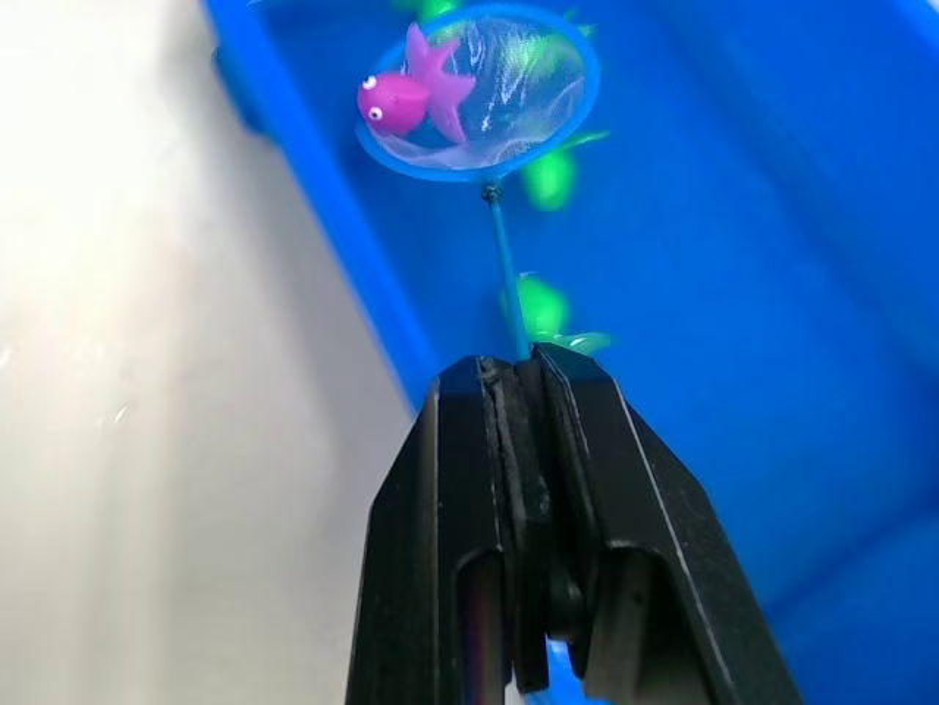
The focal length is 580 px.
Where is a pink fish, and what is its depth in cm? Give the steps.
Position in the image: (396, 102)
Edges: (378, 75), (471, 90)
Apparent span = √((471 − 378)² + (90 − 75)²) = 94 px
Real span ≈ 2.8 cm
Depth = focal length × real span ÷ apparent span = 580 × 2.8 ÷ 94 = 17.3 cm
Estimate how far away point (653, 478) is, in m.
0.062
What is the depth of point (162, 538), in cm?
16.5
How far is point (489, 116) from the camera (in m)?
0.165
